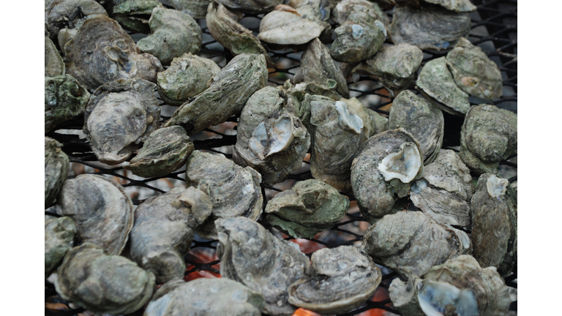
[request] gripper aperture needed for the gray oyster shell near (413, 243), in millimeters? Just the number.
[reply] 53
[request] Please tell me how long the gray oyster shell near (413, 243) is. Report lengths in millimeters. Just the number.
[reply] 90
[request] What's the depth of the gray oyster shell near (413, 243) in this frame, in millimeters? Just the number.
[reply] 418
